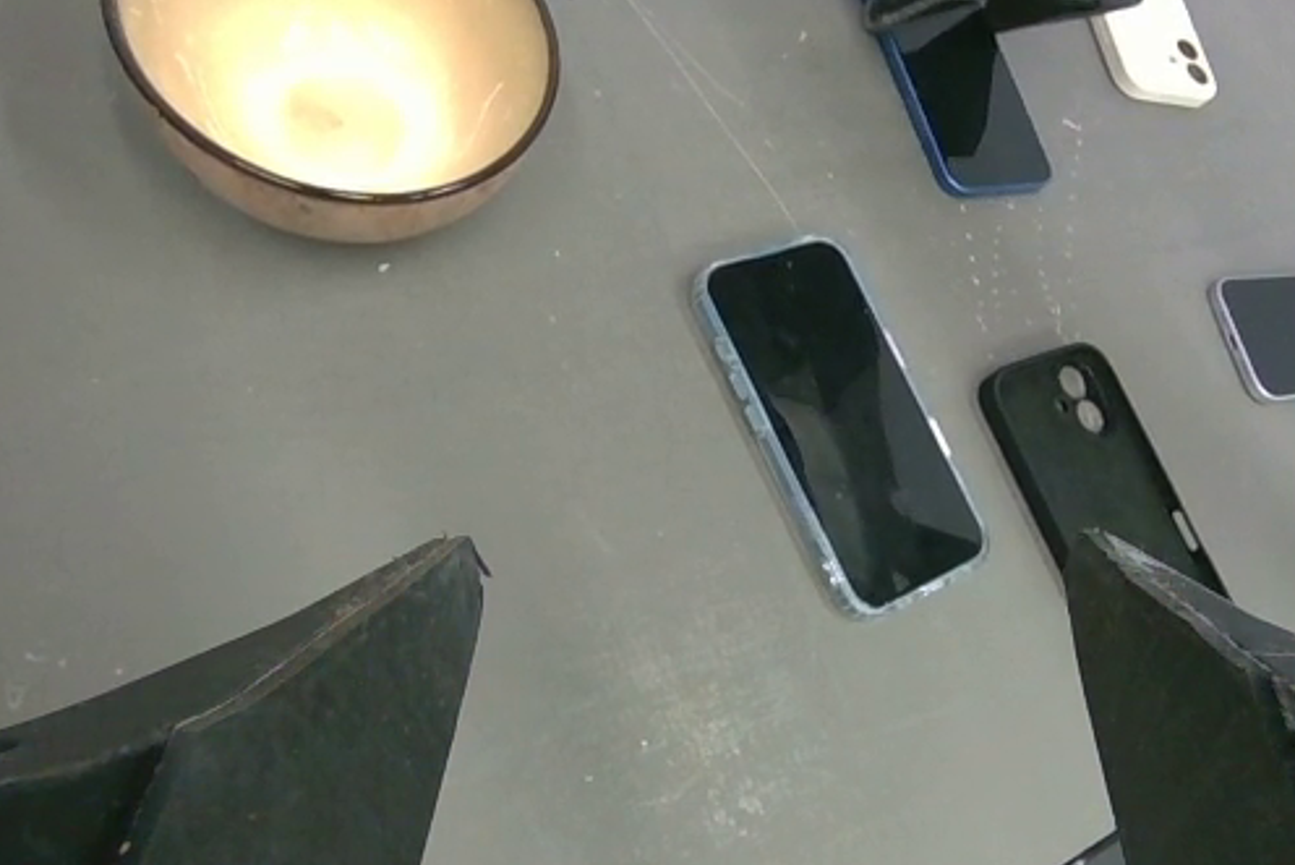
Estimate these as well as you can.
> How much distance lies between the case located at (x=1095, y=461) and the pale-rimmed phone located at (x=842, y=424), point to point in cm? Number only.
13.1
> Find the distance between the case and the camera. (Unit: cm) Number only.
45.4
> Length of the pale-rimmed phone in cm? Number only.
14.8
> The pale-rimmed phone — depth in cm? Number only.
39.9
